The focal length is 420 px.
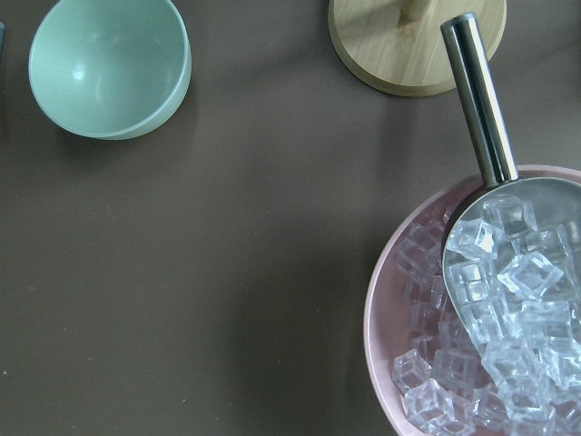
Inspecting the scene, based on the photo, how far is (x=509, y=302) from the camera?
0.25 m

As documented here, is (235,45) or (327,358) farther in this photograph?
(235,45)

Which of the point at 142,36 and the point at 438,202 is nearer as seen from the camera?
the point at 438,202

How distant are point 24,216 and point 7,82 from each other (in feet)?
0.45

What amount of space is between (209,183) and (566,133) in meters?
0.30

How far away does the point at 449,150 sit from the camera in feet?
1.16

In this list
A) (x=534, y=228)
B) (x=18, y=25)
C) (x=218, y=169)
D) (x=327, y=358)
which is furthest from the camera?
(x=18, y=25)

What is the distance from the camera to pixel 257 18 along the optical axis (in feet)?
1.27

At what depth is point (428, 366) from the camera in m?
0.29

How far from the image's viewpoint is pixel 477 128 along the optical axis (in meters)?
0.23

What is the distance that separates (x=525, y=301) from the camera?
249 millimetres

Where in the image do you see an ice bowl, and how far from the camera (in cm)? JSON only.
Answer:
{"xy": [385, 300], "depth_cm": 29.7}

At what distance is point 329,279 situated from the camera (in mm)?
353

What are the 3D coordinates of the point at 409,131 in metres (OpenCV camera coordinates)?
(0.101, -0.073, 0.359)

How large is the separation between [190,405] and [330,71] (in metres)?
0.31

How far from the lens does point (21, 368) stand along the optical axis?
373 mm

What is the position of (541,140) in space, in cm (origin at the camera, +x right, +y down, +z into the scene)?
(20.7, -6.3, 34.7)

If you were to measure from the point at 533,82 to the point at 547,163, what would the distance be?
71 mm
